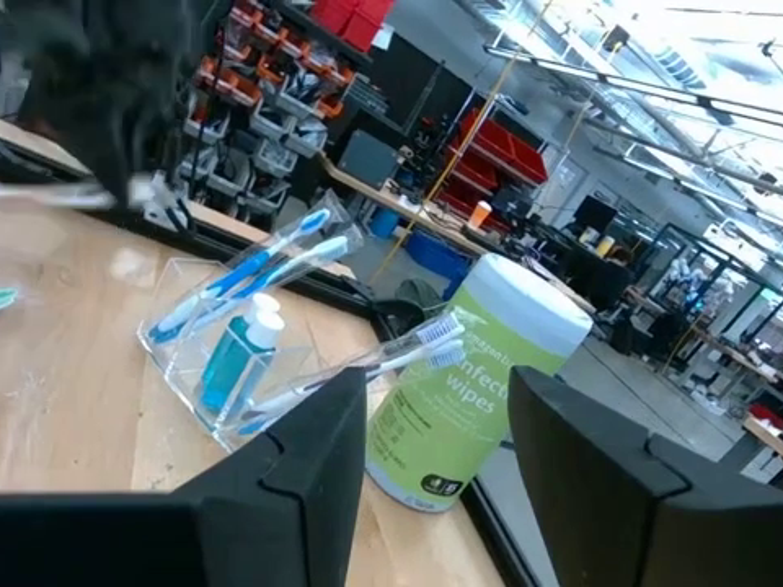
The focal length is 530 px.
To center on the toothpaste tube at (237, 357), the arm must translate left.
Ignoring sideways offset, the toothpaste tube at (237, 357) is ahead of the fingertips along the tool axis by 0.260 m.
